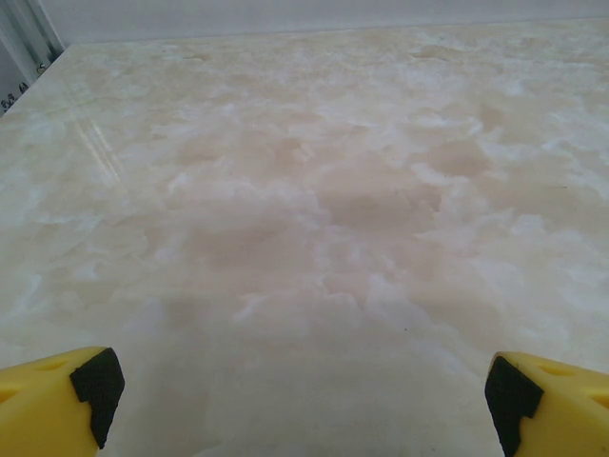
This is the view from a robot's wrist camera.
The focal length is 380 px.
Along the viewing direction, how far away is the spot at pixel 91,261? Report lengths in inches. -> 8.0 inches
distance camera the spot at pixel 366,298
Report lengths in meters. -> 0.177 meters
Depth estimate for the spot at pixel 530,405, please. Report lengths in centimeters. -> 7.7 centimeters
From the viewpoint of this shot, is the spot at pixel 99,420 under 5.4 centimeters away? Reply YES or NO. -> NO
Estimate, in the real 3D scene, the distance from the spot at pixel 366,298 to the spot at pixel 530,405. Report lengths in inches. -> 4.0 inches
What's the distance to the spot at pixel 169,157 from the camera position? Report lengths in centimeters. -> 25.7 centimeters
